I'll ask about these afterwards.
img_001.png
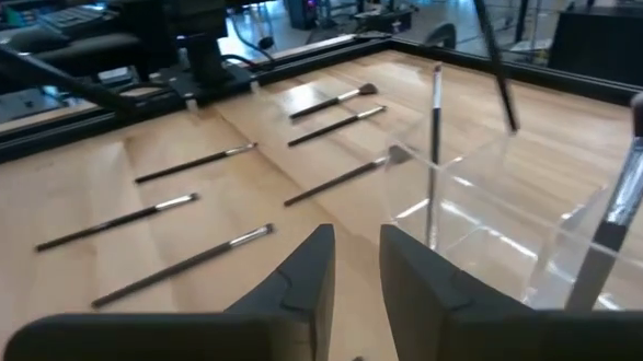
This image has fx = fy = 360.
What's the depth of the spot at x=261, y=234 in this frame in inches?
In camera coordinates, the spot at x=261, y=234 has a depth of 11.7 inches.
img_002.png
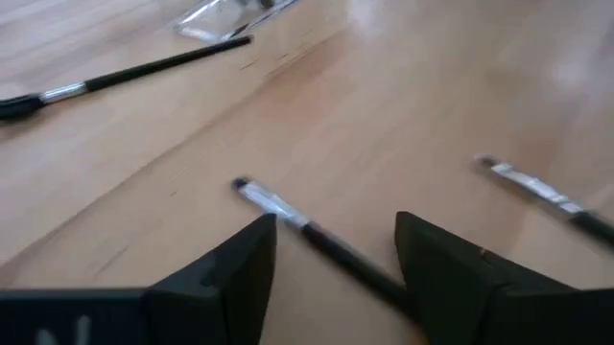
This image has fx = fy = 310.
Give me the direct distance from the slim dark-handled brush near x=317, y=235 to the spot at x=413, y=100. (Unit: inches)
The spot at x=413, y=100 lies at a distance from the slim dark-handled brush near x=317, y=235 of about 3.7 inches.
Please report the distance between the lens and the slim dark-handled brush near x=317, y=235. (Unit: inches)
Along the camera's viewing axis, the slim dark-handled brush near x=317, y=235 is 4.3 inches out.
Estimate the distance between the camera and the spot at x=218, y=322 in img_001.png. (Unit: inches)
The range from the camera to the spot at x=218, y=322 in img_001.png is 1.4 inches.
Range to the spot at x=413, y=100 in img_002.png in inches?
The range from the camera to the spot at x=413, y=100 in img_002.png is 6.3 inches.
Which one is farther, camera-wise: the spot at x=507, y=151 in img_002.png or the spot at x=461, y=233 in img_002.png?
As for the spot at x=507, y=151 in img_002.png and the spot at x=461, y=233 in img_002.png, the farther away is the spot at x=507, y=151 in img_002.png.
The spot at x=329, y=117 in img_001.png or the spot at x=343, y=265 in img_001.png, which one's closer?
Looking at the spot at x=343, y=265 in img_001.png and the spot at x=329, y=117 in img_001.png, what sits nearer the lens is the spot at x=343, y=265 in img_001.png.
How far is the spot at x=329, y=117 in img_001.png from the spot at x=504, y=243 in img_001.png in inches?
The straight-line distance between the spot at x=329, y=117 in img_001.png and the spot at x=504, y=243 in img_001.png is 11.2 inches.
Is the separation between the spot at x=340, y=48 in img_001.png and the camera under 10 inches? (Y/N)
N
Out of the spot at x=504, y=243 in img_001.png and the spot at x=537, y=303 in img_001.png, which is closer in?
From the camera's viewpoint, the closer of the spot at x=504, y=243 in img_001.png and the spot at x=537, y=303 in img_001.png is the spot at x=537, y=303 in img_001.png.
